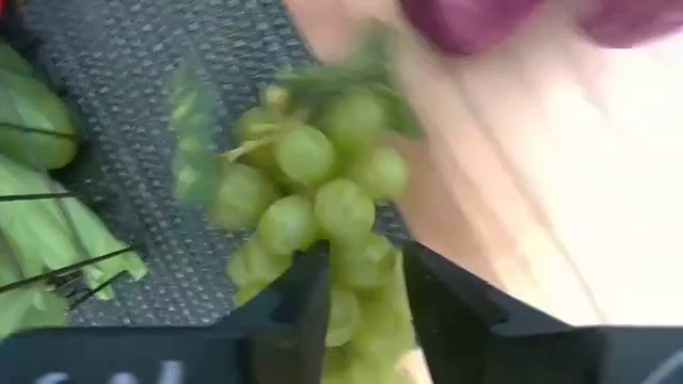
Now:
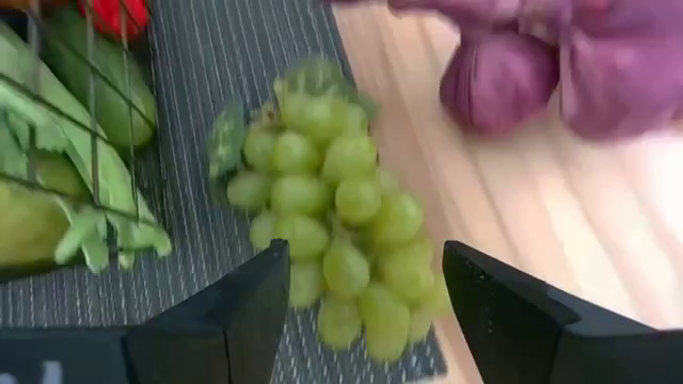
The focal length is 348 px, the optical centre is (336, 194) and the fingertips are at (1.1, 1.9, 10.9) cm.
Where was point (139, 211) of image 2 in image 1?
[91, 248]
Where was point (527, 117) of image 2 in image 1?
[520, 26]
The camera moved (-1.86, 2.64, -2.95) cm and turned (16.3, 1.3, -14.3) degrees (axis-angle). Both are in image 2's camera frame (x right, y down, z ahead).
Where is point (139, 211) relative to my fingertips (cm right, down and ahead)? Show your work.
Same point in image 1: (91, 248)
Lens distortion: small
Corrected for the turn = (91, 248) rotated by (-16.3, -1.3, 14.3) degrees = (44, 286)
Shift in x = 44 - 139 = -95 px
Pixels from centre = 44 - 336 = -292 px
Depth = (focal length * move right - pixels from centre * move ahead) / shift = (348 * (-1.86) - (-292) * (-2.95)) / (-95) = (-647.28 - 861.4) / (-95) = -1508.68 / (-95) = 15.9 cm
Right of the camera = (x - centre x) * depth / focal length = (139 - 336) * 15.9 / 348 = -9.0 cm
Down from the camera = (y - centre y) * depth / focal length = (211 - 194) * 15.9 / 348 = 0.8 cm
From the fingertips = (right, down, depth) - fingertips = (-9.0, 0.8, 15.9) - (1.1, 1.9, 10.9) = (-10.1, -1.1, 5.0) cm
Is that point where the fingertips would close? no
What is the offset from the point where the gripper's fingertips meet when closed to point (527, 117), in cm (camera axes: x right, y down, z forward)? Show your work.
Same point in image 1: (520, 26)
Lens distortion: small
Corrected for the turn = (520, 26) rotated by (-16.3, -1.3, 14.3) degrees = (519, 180)
Shift in y = 180 - 117 = 63 px
Pixels from centre = 180 - 194 = -14 px
Depth = (focal length * move down - pixels from centre * move ahead) / shift = (348 * 2.64 - (-14) * (-2.95)) / 63 = (918.72 - 41.3) / 63 = 877.42 / 63 = 13.9 cm
Right of the camera = (x - centre x) * depth / focal length = (527 - 336) * 13.9 / 348 = 7.6 cm
Down from the camera = (y - centre y) * depth / focal length = (117 - 194) * 13.9 / 348 = -3.1 cm
From the fingertips = (right, down, depth) - fingertips = (7.6, -3.1, 13.9) - (1.1, 1.9, 10.9) = (6.5, -5.0, 3.0) cm
Is that point where the fingertips would close? no
